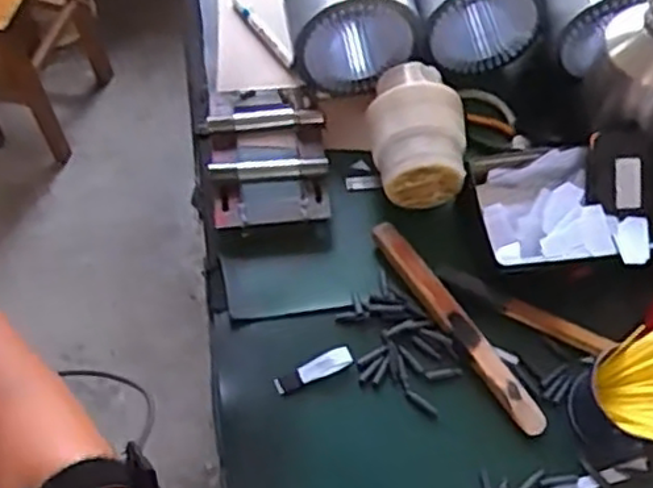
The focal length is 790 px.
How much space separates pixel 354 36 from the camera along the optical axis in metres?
1.085

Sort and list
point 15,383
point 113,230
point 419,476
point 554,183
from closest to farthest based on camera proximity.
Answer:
1. point 15,383
2. point 419,476
3. point 554,183
4. point 113,230

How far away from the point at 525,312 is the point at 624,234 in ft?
0.459

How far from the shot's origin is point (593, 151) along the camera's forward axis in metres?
0.902

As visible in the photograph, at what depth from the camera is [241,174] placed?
2.999 feet

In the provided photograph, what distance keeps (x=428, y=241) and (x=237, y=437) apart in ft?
1.064

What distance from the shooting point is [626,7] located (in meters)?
0.911

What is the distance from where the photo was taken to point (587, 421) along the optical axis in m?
0.818

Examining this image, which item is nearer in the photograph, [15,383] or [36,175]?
[15,383]

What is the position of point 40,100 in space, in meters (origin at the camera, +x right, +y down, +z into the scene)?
(-0.656, -0.328, 1.815)

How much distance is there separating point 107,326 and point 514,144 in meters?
0.985

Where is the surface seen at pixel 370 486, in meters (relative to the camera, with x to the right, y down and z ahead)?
(0.046, 0.251, 0.803)

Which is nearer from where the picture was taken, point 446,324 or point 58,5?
point 446,324

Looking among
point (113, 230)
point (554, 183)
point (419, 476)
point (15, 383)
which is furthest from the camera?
point (113, 230)

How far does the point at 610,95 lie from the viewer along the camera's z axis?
93.6cm

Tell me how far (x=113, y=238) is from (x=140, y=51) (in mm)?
582

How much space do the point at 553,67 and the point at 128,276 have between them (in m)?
1.027

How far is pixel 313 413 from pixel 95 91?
1.563 metres

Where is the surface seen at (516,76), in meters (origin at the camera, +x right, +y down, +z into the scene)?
(0.254, -0.222, 1.065)

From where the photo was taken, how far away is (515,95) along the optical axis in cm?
106.9

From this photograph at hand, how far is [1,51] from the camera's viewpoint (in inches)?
63.65

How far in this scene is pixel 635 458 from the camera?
803 mm
